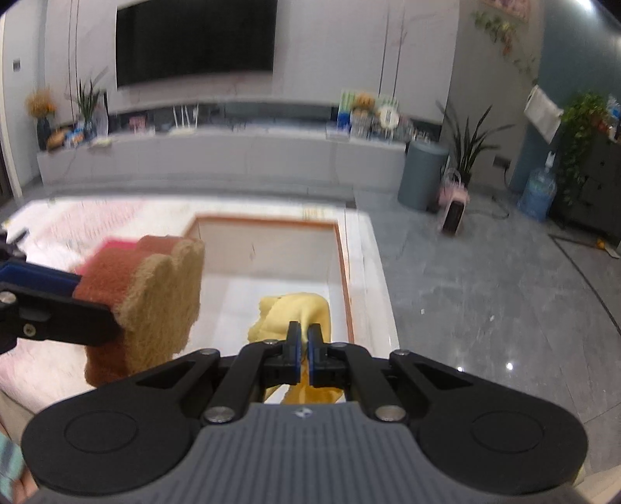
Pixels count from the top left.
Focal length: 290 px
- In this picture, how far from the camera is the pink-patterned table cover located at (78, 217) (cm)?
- 56.4 cm
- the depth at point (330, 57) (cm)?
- 141.3 cm
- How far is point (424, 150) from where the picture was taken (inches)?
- 52.9 in
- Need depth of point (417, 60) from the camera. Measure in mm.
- 1373 mm
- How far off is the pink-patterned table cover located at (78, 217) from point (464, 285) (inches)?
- 52.9 in
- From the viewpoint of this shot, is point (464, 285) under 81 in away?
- Yes
